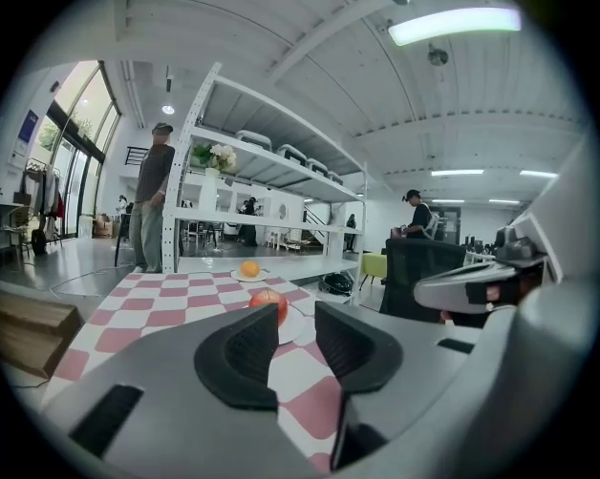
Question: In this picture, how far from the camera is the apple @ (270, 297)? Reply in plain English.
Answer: The estimated depth of the apple @ (270, 297) from the camera is 27.0 centimeters.

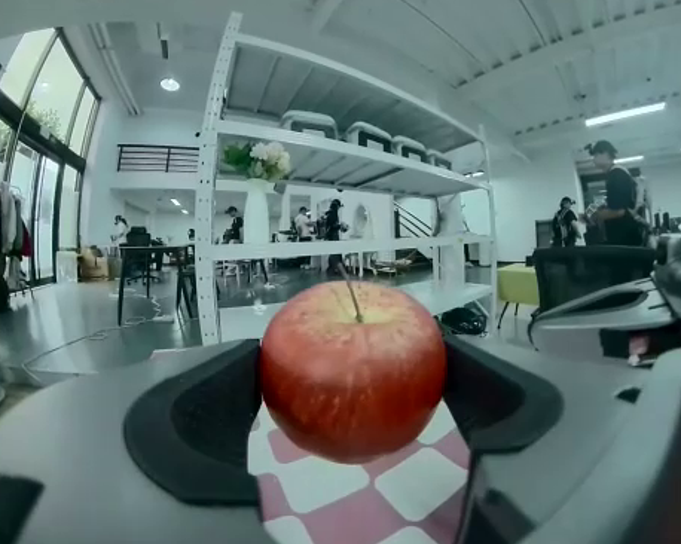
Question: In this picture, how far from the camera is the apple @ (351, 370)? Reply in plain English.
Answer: The estimated depth of the apple @ (351, 370) from the camera is 6.6 centimeters.

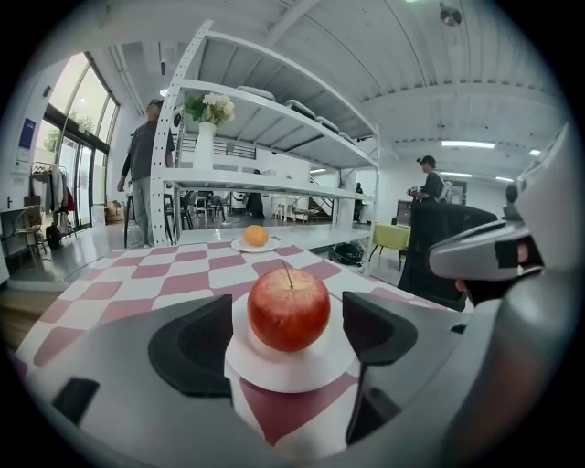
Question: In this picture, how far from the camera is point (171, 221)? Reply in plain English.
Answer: The estimated depth of point (171, 221) from the camera is 211.0 centimeters.

